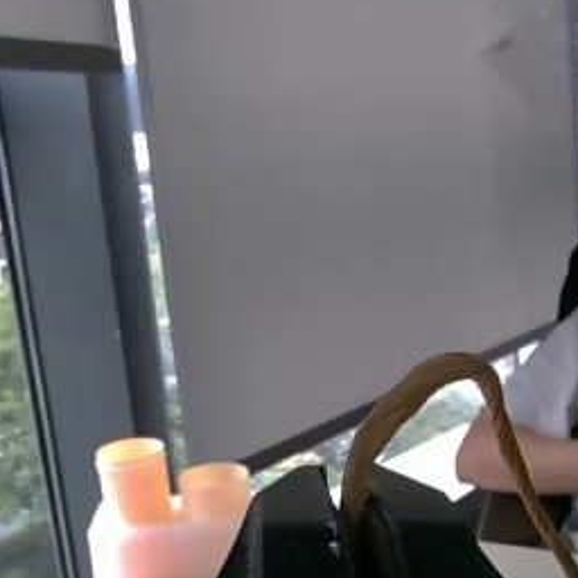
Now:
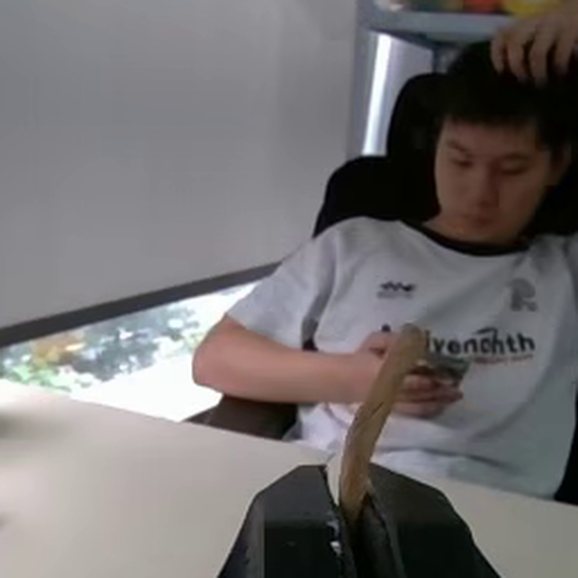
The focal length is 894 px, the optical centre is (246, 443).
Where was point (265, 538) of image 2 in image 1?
on the gripper
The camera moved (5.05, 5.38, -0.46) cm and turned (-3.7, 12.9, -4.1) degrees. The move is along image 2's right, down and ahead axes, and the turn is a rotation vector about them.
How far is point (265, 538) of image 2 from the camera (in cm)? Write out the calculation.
In image 1: it moves with the camera, so can't triangulate
Estimated depth: about 7.5 cm
